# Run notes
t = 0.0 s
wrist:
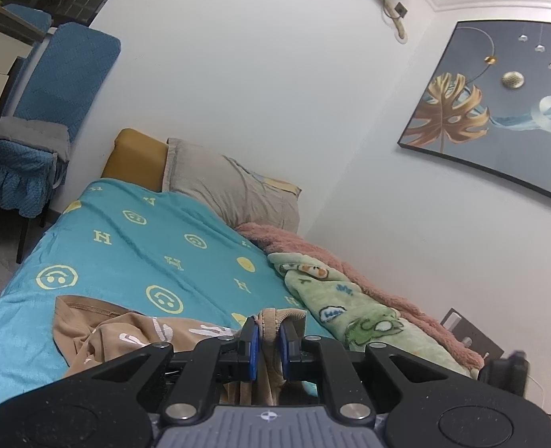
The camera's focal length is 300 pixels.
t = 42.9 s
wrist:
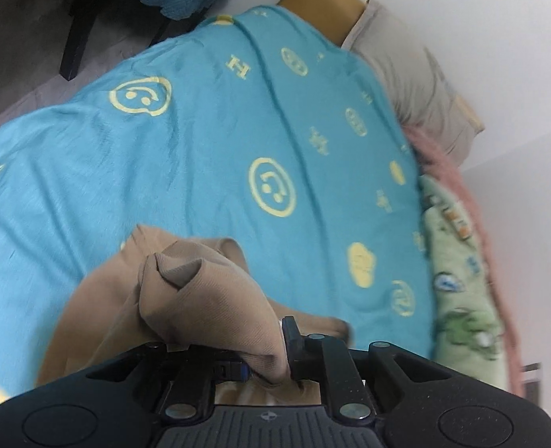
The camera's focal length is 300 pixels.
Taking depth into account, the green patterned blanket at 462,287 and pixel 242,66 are 66.8cm apart.
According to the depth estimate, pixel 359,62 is 76.0cm from the camera.
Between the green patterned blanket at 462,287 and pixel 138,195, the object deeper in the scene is the green patterned blanket at 462,287.
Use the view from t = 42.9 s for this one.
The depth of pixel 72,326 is 15.0cm.
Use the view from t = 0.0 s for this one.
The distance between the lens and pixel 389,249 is 119.0cm.
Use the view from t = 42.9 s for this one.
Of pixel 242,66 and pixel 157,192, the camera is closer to pixel 157,192.
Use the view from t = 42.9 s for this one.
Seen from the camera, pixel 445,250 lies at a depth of 65.1cm.
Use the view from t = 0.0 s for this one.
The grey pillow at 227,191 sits 118.9cm from the camera.
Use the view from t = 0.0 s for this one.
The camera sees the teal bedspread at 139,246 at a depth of 60.4cm.
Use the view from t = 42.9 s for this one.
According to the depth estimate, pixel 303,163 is 41.7cm from the camera.
